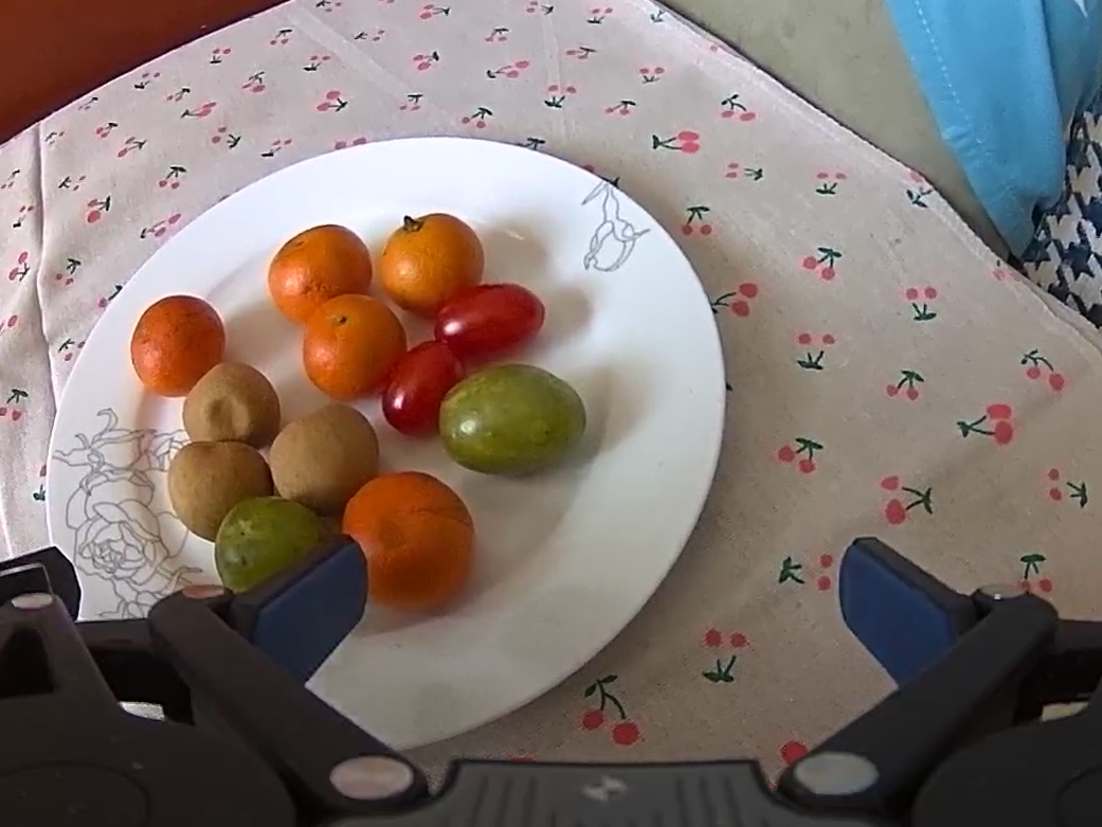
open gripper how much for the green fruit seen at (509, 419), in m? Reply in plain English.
The green fruit seen at (509, 419) is roughly 0.036 m across.
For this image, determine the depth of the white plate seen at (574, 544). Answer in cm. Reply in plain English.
Looking through the camera, the white plate seen at (574, 544) is about 18.4 cm away.
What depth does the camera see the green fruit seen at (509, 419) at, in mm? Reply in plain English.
From the lens, the green fruit seen at (509, 419) is about 185 mm away.
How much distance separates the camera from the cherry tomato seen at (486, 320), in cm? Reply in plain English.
The cherry tomato seen at (486, 320) is at a depth of 21.0 cm.
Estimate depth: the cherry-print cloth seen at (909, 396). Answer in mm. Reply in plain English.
The range from the camera to the cherry-print cloth seen at (909, 396) is 211 mm.
